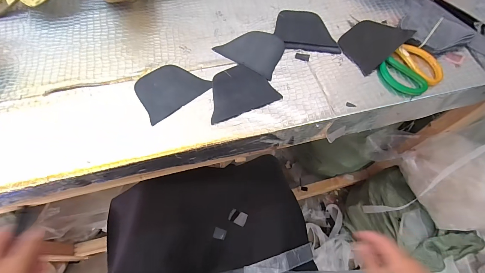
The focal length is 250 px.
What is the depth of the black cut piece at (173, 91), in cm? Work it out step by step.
Opposite edges: (150, 121), (211, 82)
Actual size ~ 11.9 cm
Size in pixels = sqrt((211 - 150)**2 + (121 - 82)**2) = 72 px
Distance from the camera = focal length * actual size / size in pixels = 250 * 11.9 / 72 = 41.3 cm
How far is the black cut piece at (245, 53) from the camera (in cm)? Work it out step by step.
Opposite edges: (212, 47), (271, 79)
Actual size ~ 11.9 cm
Size in pixels = sqrt((271 - 212)**2 + (79 - 47)**2) = 67 px
Distance from the camera = focal length * actual size / size in pixels = 250 * 11.9 / 67 = 44.4 cm
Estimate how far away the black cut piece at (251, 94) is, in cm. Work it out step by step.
Opposite edges: (211, 122), (282, 96)
Actual size ~ 12.5 cm
Size in pixels = sqrt((282 - 211)**2 + (122 - 96)**2) = 76 px
Distance from the camera = focal length * actual size / size in pixels = 250 * 12.5 / 76 = 41.1 cm
